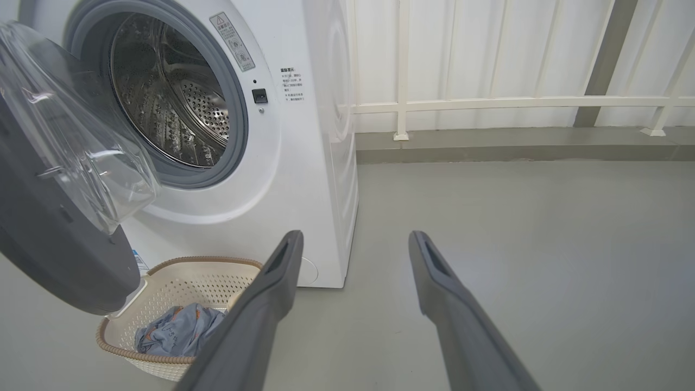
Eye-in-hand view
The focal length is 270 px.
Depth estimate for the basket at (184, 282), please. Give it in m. Roughly 0.594 m
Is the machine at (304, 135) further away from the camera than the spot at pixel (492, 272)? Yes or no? No
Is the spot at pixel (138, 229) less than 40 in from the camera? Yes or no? Yes
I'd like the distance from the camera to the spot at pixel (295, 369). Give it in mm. Roughly 485 mm
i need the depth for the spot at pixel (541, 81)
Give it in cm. Roughly 104.6 cm
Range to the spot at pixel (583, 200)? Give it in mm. Roughly 830 mm
